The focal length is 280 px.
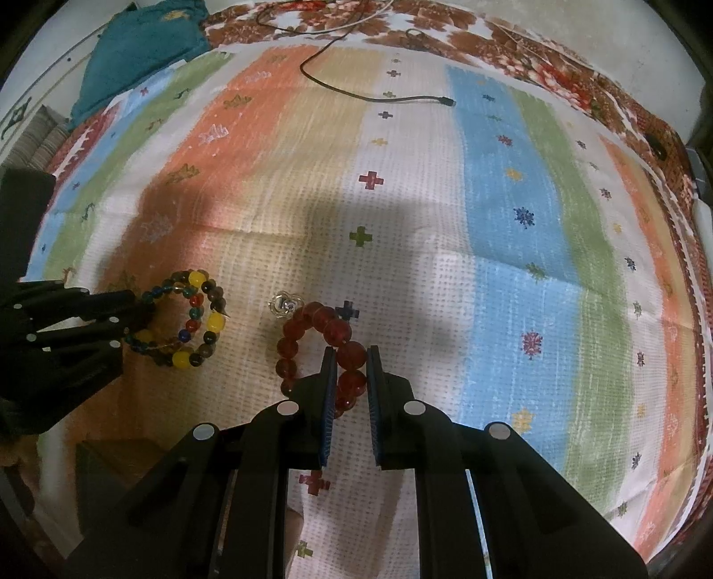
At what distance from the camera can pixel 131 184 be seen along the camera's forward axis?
215mm

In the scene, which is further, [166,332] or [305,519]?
[166,332]

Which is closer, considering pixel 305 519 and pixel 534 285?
pixel 305 519

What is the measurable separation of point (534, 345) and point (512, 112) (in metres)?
0.33

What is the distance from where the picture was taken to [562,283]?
0.618ft

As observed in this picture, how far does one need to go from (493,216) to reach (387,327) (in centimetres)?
13.6

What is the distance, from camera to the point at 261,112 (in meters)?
0.26

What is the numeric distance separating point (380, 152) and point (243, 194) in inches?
5.13

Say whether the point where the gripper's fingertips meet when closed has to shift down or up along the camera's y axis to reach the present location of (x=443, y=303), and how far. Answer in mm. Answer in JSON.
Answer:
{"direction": "up", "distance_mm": 28}

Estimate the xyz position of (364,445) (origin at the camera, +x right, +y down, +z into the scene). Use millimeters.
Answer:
(6, 94, 149)

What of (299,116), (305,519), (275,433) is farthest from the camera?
(299,116)

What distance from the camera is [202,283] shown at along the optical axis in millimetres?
176

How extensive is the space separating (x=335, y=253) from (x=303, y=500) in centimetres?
17.3

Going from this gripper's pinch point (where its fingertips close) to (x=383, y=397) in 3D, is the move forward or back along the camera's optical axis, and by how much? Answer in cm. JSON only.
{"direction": "back", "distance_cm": 4.3}

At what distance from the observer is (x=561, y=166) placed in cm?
25.2

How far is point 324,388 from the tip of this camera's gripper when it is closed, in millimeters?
41

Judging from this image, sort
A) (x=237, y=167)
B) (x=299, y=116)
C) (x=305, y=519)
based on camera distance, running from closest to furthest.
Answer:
(x=305, y=519) → (x=237, y=167) → (x=299, y=116)

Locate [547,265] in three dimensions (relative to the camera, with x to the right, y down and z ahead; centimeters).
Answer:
(16.5, -2.2, 19.4)

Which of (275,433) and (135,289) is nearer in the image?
(275,433)

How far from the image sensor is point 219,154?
0.23m

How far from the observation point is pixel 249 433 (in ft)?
0.22

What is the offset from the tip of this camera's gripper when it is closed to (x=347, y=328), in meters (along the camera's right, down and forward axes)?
(-0.005, -0.019, 0.006)

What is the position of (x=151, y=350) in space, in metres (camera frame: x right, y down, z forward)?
(-0.144, 0.042, 0.151)

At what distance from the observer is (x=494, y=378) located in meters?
0.16

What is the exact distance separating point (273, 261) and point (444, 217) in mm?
136

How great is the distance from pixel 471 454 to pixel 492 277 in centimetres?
15.2

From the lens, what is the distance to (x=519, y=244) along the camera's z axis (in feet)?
0.66
